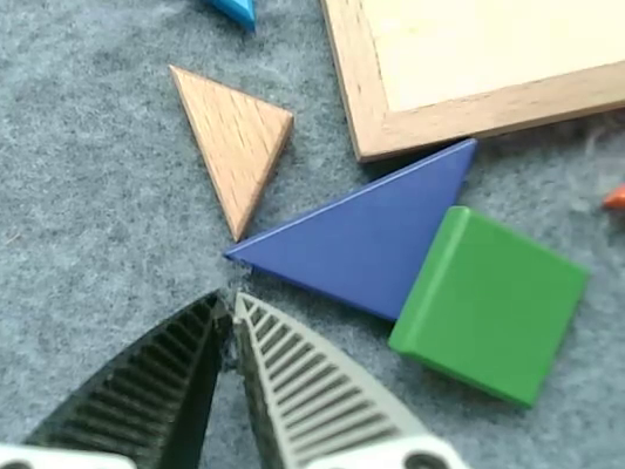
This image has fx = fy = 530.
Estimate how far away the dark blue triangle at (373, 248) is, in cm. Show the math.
True size ≈ 2.9 cm
Edge pixels: (349, 195), (400, 307)
Size in pixels = √((400 - 349)² + (307 - 195)²) = 123 px
Distance = focal length · true size / size in pixels = 530 · 2.9 / 123 = 12.5 cm
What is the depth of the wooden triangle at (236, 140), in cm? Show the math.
True size ≈ 2.4 cm
Edge pixels: (201, 154), (292, 119)
Size in pixels = √((292 - 201)² + (154 - 119)²) = 97 px
Distance = focal length · true size / size in pixels = 530 · 2.4 / 97 = 13.1 cm
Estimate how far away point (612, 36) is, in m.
0.130
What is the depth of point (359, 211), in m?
0.127
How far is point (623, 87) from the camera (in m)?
0.123
